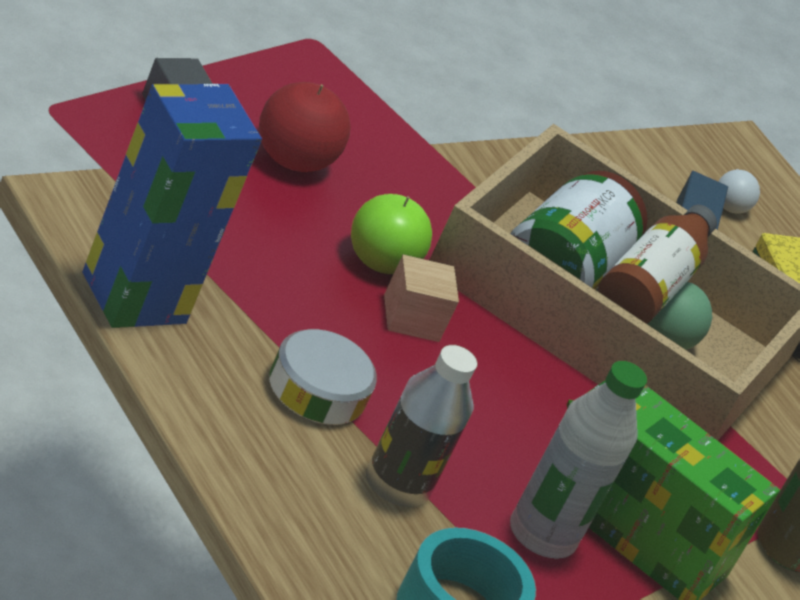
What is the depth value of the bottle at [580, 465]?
226 cm.

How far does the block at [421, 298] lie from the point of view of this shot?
245 cm.

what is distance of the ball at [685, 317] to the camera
255 cm.

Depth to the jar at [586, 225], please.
253 cm.

